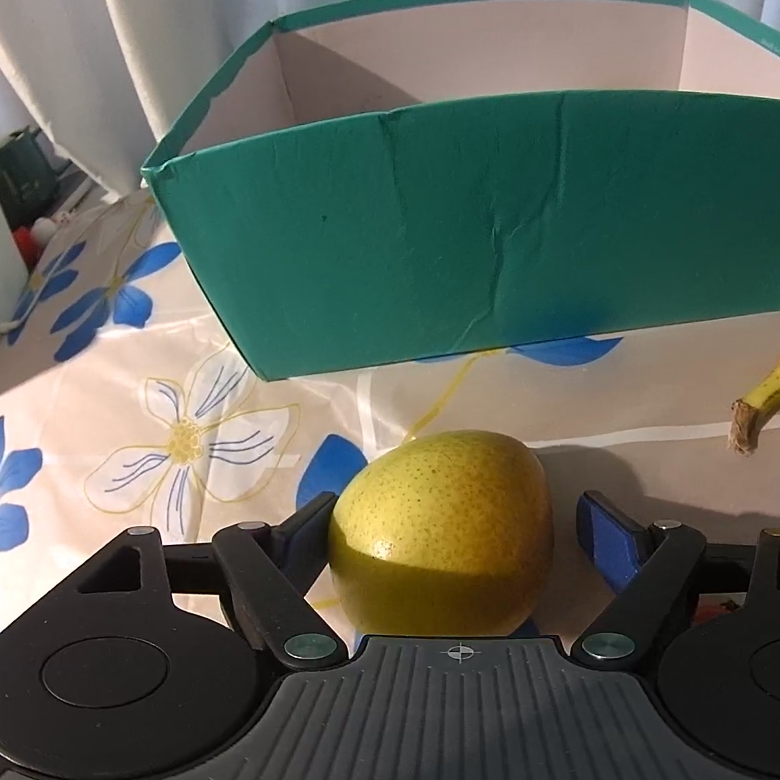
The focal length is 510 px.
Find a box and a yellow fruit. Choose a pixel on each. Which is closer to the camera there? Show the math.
Box: pixel (417, 173), depth ≈ 13.8 cm
Yellow fruit: pixel (440, 533), depth ≈ 10.9 cm
Depths: 10.9 < 13.8
Closer to the camera: yellow fruit
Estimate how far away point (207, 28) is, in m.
0.320
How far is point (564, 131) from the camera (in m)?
0.130
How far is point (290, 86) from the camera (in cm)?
28.3
